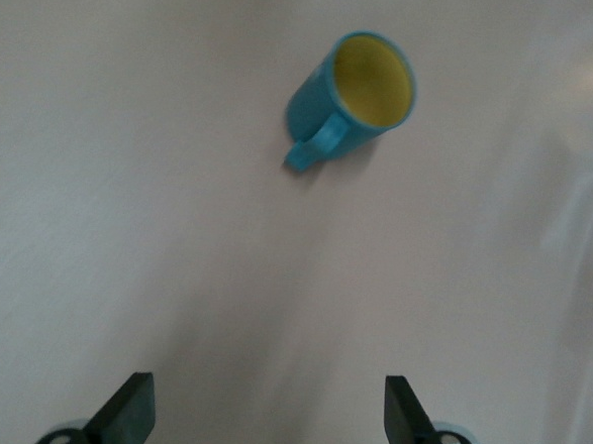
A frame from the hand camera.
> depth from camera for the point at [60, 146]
0.293 m, roughly.
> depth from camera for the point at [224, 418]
0.313 m, roughly.
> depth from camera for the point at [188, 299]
0.315 m, roughly.
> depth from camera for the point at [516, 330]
0.459 m, roughly.
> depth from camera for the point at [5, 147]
0.279 m, roughly.
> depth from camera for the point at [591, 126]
0.579 m, roughly.
